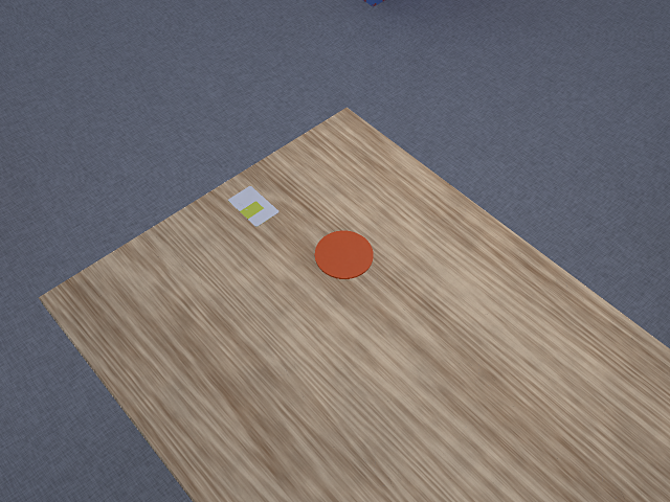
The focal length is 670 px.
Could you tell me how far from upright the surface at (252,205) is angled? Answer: about 90 deg
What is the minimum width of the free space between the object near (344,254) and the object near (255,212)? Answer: about 4 inches
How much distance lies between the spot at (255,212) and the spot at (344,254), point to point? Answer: about 7 inches
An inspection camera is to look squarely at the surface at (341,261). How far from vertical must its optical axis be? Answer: about 0 deg
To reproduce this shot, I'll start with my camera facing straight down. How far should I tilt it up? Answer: about 36 deg
